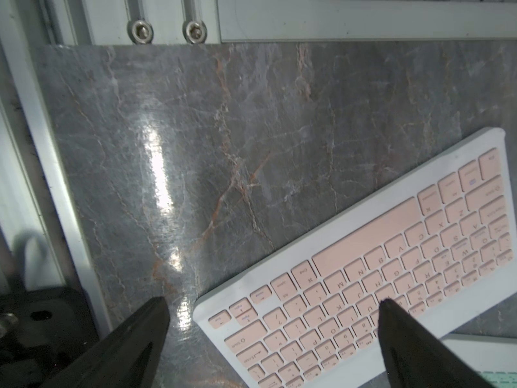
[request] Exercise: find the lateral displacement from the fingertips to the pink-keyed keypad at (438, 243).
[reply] right by 12.7 centimetres
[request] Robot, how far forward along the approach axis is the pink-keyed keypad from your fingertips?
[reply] about 6.6 centimetres
